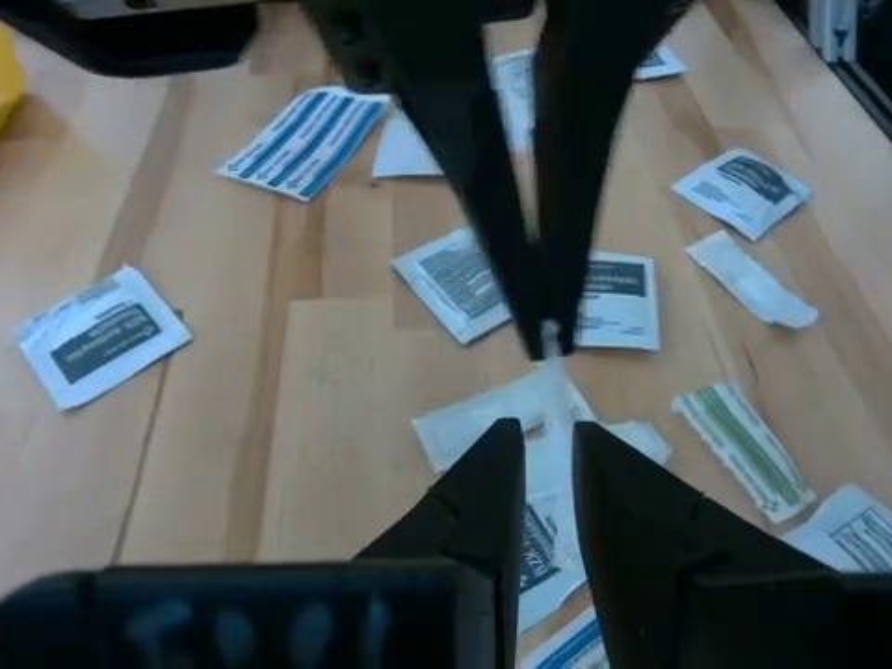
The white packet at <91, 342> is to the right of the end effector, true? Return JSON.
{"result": false}
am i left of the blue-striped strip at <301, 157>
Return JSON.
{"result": false}
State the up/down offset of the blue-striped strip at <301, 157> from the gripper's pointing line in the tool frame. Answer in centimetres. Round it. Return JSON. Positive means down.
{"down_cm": -4}
